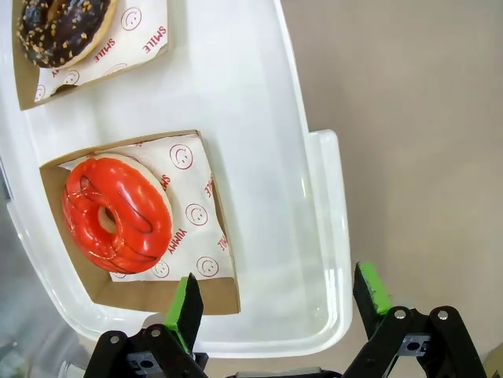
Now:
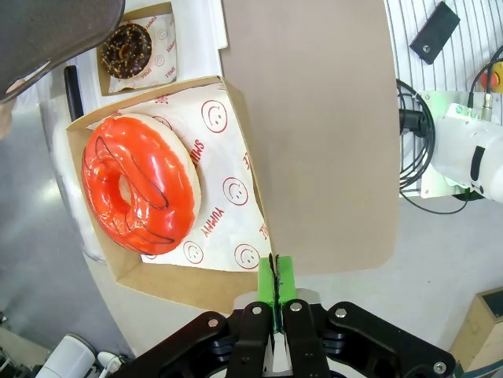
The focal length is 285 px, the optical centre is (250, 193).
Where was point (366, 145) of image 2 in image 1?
out of view
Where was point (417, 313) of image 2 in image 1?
hidden
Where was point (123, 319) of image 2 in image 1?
hidden
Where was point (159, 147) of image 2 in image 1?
moved
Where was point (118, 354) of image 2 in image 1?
out of view
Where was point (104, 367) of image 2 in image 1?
out of view
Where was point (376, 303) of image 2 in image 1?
hidden
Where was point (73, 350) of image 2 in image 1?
out of view
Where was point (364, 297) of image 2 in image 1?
hidden
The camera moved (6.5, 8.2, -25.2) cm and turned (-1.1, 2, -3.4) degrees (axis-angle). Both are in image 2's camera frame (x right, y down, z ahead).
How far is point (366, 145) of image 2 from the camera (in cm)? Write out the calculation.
In image 1: out of view, so can't triangulate
Depth ≈ 42.4 cm
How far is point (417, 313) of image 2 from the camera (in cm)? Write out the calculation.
In image 1: hidden, so can't triangulate
Depth ≈ 149.8 cm
